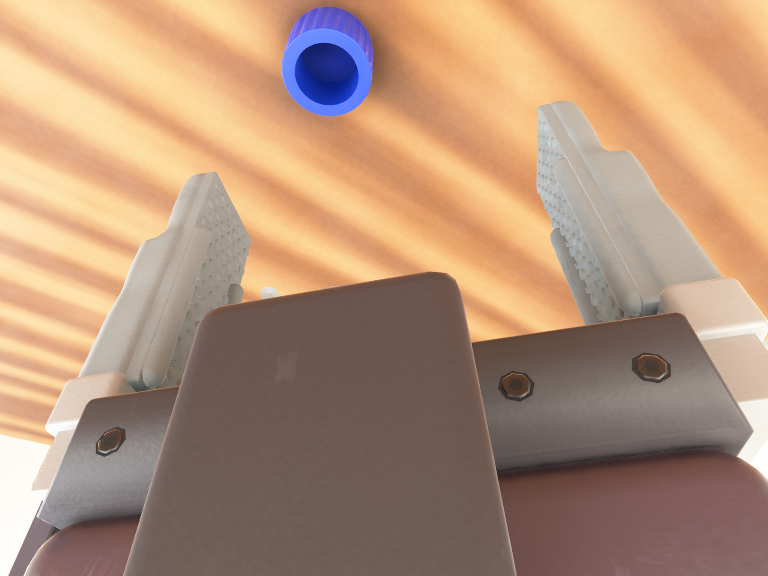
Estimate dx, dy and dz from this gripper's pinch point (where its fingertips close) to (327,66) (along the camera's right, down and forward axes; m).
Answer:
(-0.018, -0.042, 0.016)

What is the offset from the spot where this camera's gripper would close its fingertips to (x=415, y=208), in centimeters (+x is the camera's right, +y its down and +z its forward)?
(1.5, -0.1, 6.4)

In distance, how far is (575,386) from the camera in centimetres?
6.7

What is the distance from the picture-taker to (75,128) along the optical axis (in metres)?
0.191

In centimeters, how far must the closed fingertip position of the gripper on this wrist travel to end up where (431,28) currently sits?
5.4

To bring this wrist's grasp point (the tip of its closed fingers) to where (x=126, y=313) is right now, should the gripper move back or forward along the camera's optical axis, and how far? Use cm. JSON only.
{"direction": "back", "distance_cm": 4.4}

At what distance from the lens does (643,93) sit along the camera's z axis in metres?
0.179

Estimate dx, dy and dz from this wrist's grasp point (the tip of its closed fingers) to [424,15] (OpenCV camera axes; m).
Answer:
(0.014, -0.053, 0.005)

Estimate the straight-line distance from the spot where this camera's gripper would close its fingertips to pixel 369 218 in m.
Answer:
0.069

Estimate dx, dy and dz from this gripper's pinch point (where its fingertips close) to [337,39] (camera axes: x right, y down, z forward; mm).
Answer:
(-13, -40, -6)

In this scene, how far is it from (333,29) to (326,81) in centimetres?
2.9

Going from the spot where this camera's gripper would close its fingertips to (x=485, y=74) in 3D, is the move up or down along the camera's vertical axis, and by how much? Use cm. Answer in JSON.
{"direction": "up", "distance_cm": 4.1}

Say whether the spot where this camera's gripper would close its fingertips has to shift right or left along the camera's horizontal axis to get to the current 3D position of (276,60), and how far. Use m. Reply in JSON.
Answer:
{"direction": "left", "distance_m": 0.036}

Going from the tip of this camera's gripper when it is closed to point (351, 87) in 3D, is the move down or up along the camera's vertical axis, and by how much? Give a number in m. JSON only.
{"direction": "up", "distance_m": 0.033}

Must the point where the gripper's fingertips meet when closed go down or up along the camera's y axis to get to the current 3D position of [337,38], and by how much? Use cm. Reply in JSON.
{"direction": "up", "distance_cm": 4.0}

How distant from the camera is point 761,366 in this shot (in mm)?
74

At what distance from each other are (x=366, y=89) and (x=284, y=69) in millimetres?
26

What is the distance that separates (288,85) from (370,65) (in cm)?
2.7

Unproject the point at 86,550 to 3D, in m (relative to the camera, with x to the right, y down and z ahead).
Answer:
(-0.038, 0.034, 0.064)

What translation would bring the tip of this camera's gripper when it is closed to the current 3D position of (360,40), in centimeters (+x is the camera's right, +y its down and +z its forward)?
(-0.6, -4.2, -0.2)
